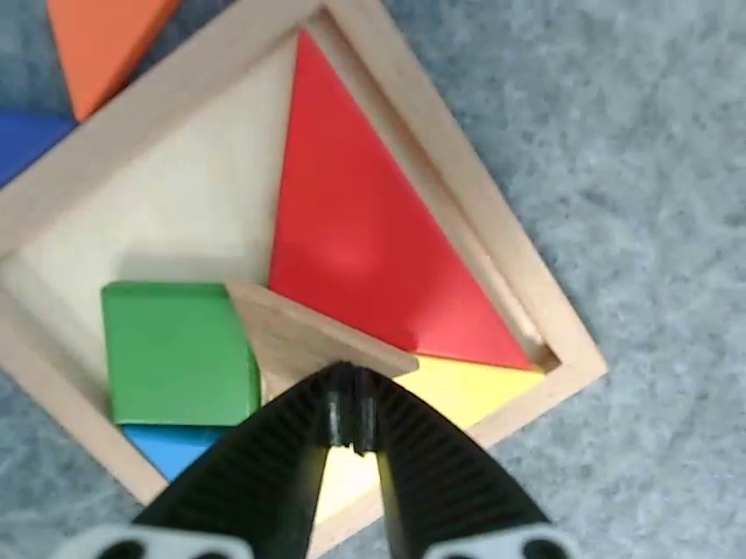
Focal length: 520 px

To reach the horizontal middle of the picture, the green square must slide right.
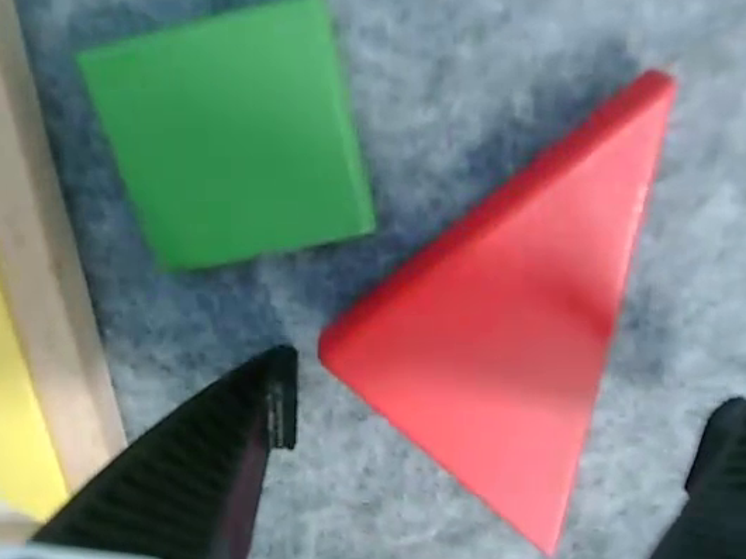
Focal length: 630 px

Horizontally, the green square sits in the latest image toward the left.
